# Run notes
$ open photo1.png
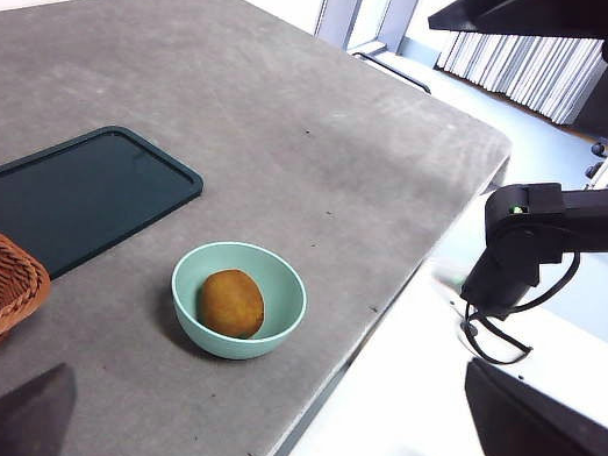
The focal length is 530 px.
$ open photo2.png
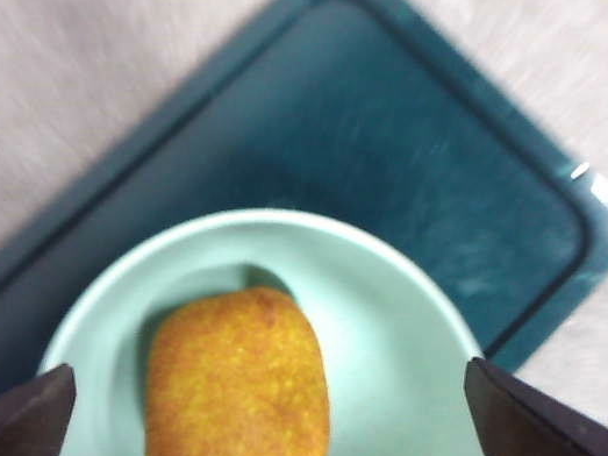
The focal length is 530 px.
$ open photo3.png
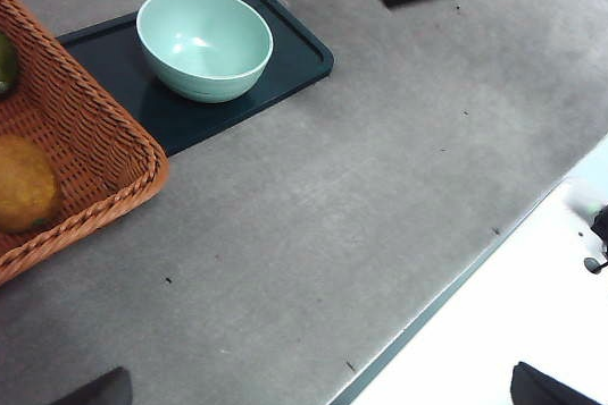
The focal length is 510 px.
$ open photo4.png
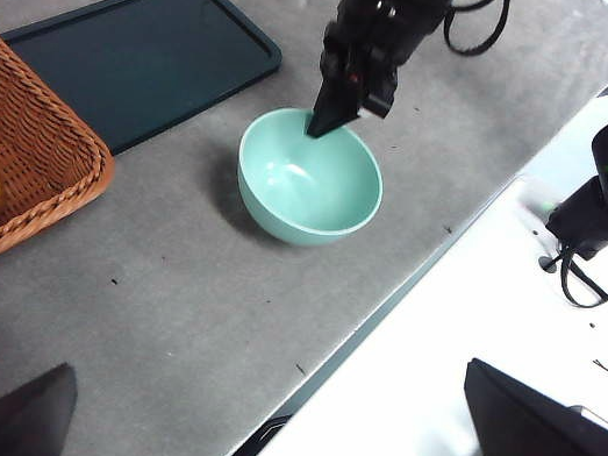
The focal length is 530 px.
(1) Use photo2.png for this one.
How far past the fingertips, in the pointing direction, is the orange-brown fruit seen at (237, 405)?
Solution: about 0.018 metres
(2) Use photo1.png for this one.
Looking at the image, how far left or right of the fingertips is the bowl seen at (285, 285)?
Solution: right by 0.011 metres
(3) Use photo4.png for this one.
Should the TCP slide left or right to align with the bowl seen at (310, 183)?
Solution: right
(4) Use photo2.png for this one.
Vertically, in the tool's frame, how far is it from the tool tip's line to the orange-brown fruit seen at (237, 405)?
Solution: down by 0.022 metres
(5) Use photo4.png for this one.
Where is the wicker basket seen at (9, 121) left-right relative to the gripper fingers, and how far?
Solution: left by 0.211 metres
